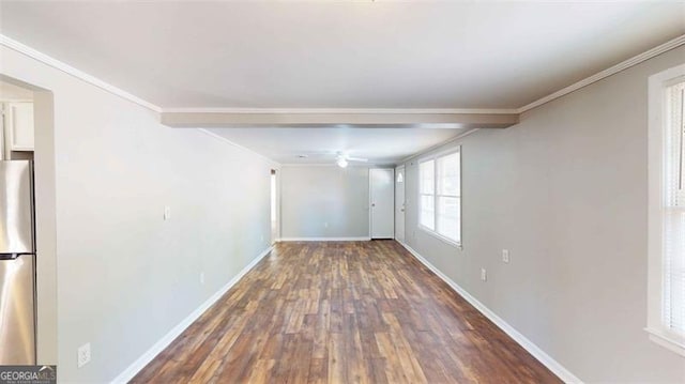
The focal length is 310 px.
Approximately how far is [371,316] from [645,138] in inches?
112

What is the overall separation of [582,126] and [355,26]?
6.05ft

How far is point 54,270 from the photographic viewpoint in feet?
6.02

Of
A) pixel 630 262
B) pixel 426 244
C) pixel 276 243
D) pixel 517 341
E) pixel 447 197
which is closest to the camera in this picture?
pixel 630 262

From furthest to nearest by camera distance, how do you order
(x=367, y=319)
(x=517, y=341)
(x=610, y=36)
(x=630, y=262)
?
(x=367, y=319), (x=517, y=341), (x=630, y=262), (x=610, y=36)

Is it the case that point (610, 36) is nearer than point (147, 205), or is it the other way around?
point (610, 36)

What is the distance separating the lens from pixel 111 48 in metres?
1.64

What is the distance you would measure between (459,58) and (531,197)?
5.43ft

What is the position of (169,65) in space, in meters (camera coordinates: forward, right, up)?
(1.87, -1.04, 0.76)

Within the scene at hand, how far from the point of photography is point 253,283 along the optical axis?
4.76m

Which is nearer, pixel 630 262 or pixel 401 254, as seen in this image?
pixel 630 262

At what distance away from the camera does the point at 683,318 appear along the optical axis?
5.29ft

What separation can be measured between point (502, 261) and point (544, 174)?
3.55ft

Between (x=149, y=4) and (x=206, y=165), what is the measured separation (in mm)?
2688

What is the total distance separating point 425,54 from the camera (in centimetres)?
171

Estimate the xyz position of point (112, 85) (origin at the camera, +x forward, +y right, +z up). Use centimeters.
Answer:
(221, -163, 76)

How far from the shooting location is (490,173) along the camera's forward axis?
3.52m

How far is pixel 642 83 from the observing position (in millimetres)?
1759

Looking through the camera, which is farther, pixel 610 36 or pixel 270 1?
pixel 610 36

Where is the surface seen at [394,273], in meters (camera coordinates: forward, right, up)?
(5.37, 0.90, -1.41)

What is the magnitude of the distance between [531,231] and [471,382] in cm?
137

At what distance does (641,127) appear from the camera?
1.77 metres

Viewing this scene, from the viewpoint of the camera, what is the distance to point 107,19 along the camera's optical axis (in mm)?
1360
